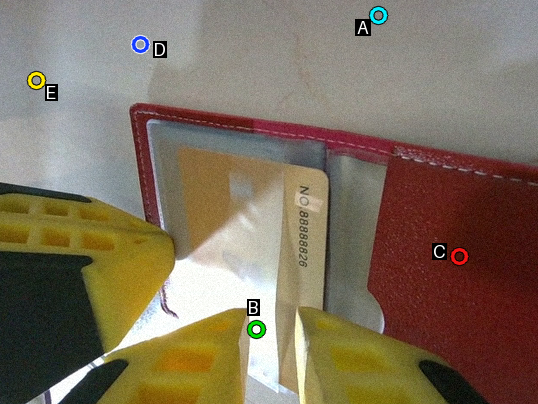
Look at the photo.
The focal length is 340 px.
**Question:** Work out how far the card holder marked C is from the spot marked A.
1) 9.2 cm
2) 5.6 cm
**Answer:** 2)

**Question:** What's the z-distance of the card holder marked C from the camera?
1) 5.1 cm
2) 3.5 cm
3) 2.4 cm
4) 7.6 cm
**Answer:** 4)

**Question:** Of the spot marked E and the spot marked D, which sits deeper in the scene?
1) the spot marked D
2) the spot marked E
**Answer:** 2)

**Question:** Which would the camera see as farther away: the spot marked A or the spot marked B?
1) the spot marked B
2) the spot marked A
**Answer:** 1)

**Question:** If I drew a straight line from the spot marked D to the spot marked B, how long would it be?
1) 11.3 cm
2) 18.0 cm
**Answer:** 1)

